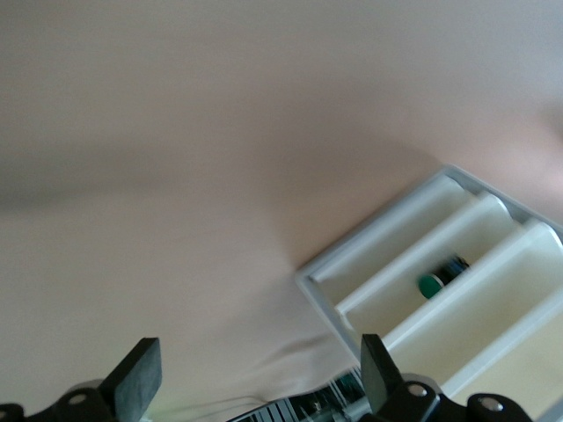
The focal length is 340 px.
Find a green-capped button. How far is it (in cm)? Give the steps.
Location: (435, 283)
Edges: (420, 291), (437, 278)
Span in the image = √((437 − 420)² + (291 − 278)²) = 21 px
Actual span ≈ 3.0 cm
Distance = focal length × actual span / span in the image = 340 × 3.0 / 21 = 48.6 cm
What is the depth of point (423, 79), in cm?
38.2
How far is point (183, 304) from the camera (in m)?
0.417
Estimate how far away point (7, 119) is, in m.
0.222
